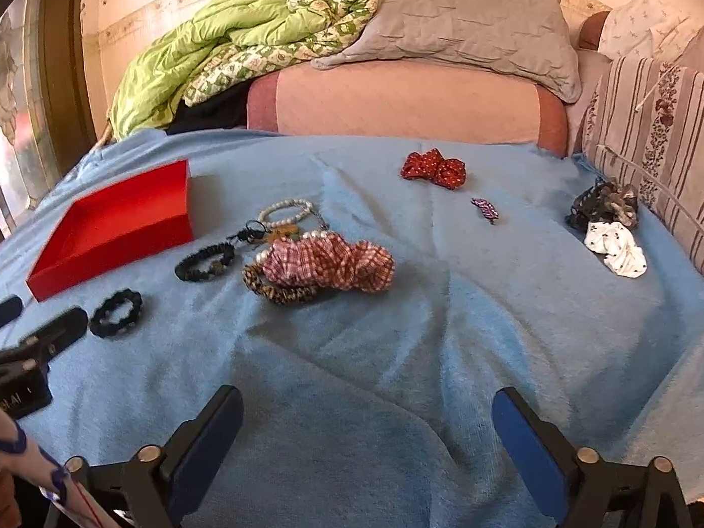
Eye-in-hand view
[request] The red scrunchie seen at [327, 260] doesn't move, so does the shallow red tray seen at [131, 219] have to travel farther from the camera or closer to the camera to get to it?
[reply] closer
[request] which way does the red scrunchie need to move to get to the shallow red tray seen at [131, 219]? left or right?
[reply] left
